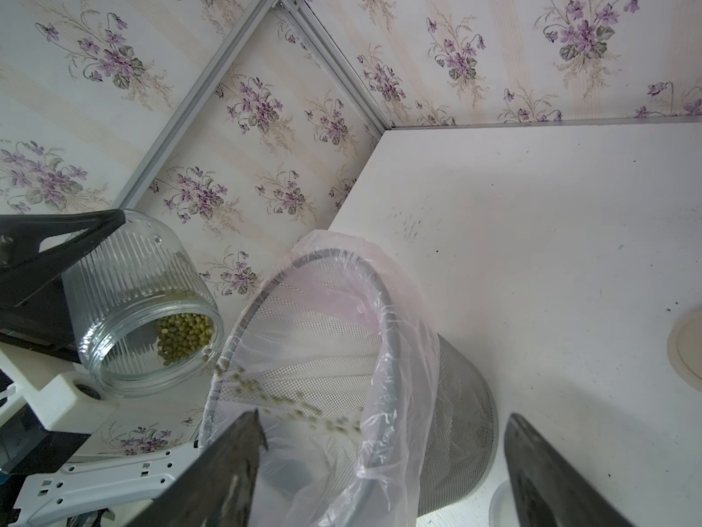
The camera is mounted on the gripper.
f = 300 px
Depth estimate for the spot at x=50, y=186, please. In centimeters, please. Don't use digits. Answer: fifty-six centimetres
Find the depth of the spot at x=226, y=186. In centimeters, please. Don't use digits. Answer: seventy-one centimetres
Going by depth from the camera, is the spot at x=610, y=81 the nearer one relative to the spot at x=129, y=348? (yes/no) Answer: no
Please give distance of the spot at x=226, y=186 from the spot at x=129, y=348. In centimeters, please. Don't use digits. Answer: fifty-six centimetres
